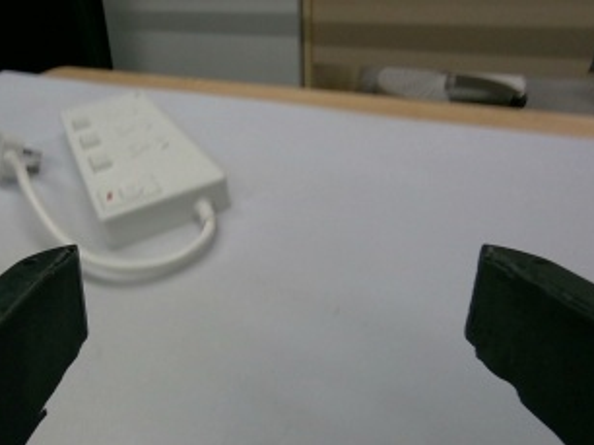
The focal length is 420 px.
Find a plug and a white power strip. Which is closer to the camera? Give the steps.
Plug: at (6, 142), depth ≈ 33.7 cm
White power strip: at (148, 171), depth ≈ 29.4 cm
Depths: 29.4 < 33.7
Answer: white power strip
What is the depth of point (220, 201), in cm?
28.5
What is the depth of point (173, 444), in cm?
16.5
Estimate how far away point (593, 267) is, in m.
0.215
